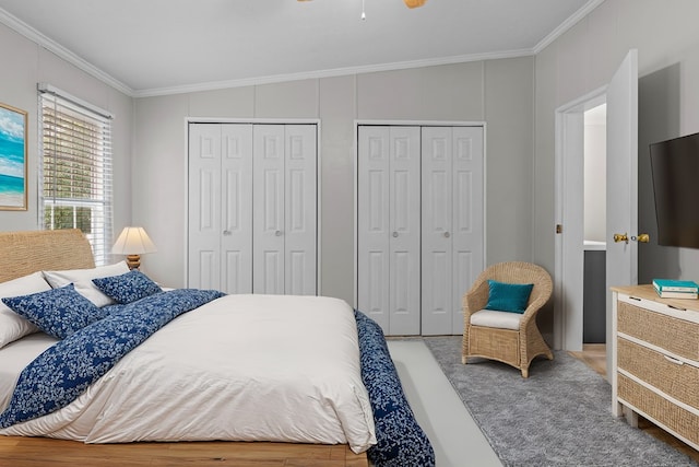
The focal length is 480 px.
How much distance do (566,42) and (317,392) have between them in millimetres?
3701

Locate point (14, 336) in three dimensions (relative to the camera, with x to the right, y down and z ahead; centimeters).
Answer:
(-161, 49, 232)

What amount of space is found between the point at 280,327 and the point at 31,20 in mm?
2614

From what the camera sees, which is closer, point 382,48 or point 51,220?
point 51,220

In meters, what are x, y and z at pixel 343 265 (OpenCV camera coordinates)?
(-0.06, 0.31, 4.78)

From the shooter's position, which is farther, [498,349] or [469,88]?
[469,88]

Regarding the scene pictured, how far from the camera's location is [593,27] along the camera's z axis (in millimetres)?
3652

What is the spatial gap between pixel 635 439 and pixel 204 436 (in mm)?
2189

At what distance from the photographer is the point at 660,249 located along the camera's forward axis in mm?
2975

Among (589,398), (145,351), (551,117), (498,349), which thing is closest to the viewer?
(145,351)

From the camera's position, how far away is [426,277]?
479cm

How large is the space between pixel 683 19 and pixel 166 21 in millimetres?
3203

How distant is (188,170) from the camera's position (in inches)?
188

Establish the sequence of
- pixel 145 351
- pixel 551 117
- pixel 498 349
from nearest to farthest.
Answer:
pixel 145 351
pixel 498 349
pixel 551 117

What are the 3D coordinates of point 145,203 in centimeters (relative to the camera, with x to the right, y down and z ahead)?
(-203, -29, 481)

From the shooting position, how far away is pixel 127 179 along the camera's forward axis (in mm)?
4703

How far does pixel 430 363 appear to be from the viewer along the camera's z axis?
3873 millimetres

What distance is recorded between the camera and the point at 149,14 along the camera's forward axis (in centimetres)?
319

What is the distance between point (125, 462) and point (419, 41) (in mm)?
3731

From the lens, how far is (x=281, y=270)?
15.7 feet

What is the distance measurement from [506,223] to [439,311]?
108cm

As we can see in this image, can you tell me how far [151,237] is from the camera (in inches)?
189
